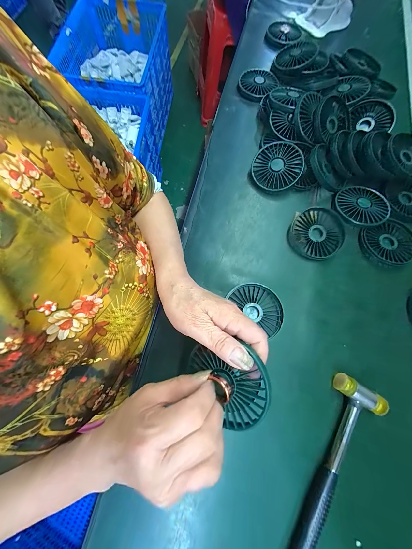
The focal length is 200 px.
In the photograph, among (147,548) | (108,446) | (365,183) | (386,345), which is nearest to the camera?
(108,446)

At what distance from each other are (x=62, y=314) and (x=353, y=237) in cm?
42.4

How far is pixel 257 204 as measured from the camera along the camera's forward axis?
1.161 ft

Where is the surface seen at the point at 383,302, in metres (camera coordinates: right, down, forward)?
(0.283, 0.045, 0.312)

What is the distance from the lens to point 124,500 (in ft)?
0.749

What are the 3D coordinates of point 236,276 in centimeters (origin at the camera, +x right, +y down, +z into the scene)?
(5.1, 0.4, 32.3)

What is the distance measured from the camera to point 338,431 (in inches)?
9.78

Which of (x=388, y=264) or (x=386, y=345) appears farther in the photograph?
(x=388, y=264)

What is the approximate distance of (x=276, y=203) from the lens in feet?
1.183

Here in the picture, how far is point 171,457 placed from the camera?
0.456 feet

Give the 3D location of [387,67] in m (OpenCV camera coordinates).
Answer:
(0.424, -0.482, 0.456)

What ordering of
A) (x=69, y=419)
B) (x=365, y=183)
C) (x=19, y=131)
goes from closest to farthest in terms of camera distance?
(x=19, y=131) < (x=69, y=419) < (x=365, y=183)

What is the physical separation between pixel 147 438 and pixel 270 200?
1.229 ft

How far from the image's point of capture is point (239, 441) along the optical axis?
0.263m

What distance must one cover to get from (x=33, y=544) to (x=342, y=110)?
130.2 cm

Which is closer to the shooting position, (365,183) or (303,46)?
(365,183)

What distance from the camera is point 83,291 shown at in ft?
0.572

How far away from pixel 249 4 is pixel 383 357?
0.862 metres

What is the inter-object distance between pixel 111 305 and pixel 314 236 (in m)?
0.323

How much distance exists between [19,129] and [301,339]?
370 mm

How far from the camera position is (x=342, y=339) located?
0.291 metres

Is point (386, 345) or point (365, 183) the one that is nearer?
point (386, 345)

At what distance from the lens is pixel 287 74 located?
1.451 feet
